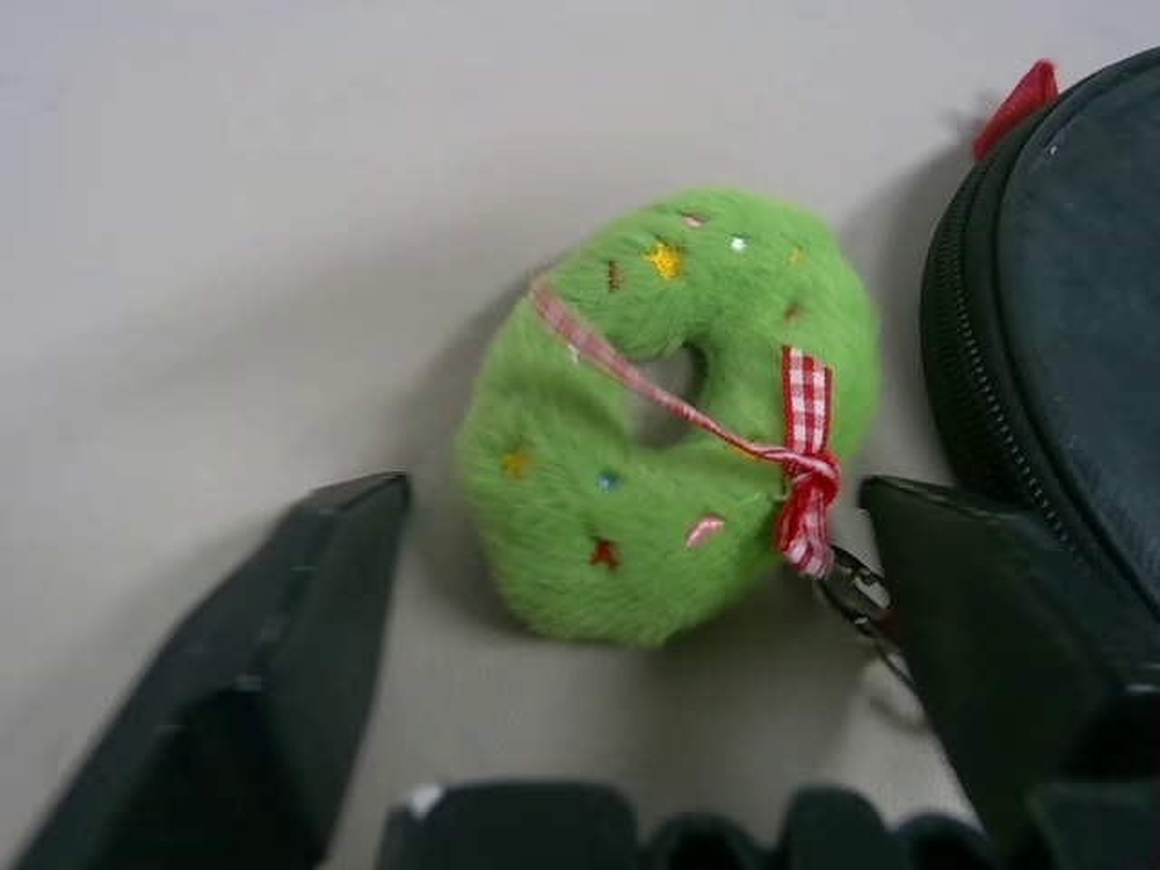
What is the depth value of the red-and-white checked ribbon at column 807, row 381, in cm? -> 10.0
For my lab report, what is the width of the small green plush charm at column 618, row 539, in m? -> 0.065
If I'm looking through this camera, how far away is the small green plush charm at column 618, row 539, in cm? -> 8.9
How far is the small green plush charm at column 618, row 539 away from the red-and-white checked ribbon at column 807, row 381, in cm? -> 3.6
